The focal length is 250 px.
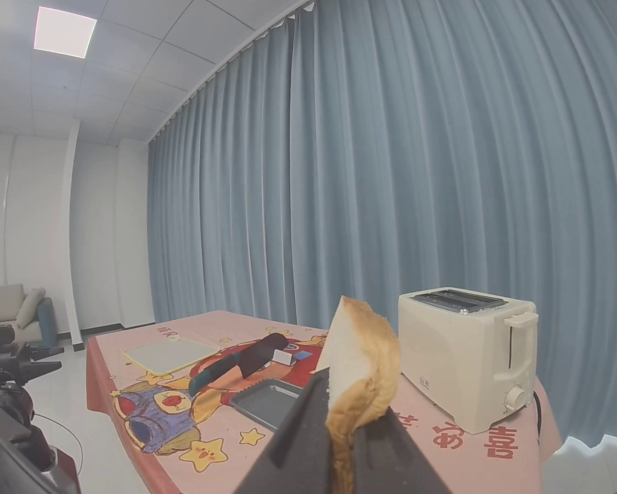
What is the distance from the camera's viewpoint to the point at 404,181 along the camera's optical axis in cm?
107.4

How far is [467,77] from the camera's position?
0.840 meters

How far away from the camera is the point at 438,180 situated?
0.970 m

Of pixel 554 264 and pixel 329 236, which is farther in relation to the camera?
pixel 329 236

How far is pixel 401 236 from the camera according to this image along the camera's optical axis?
3.538 feet

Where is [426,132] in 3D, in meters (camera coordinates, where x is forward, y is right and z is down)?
(0.979, 0.520, -0.520)

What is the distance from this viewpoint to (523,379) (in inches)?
9.21

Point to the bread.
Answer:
[359, 347]

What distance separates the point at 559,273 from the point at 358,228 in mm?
929

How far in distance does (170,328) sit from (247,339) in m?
0.360

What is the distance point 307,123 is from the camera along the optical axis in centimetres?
144.4

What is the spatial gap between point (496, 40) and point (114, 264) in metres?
4.621

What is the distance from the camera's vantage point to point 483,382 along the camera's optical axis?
232mm

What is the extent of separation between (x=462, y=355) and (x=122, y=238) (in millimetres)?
4238

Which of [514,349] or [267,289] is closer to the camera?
[514,349]

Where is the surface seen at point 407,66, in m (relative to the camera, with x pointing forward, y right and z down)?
(1.020, 0.476, -0.923)

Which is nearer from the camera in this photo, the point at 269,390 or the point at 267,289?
the point at 269,390

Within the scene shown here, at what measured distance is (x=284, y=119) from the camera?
1.530 m
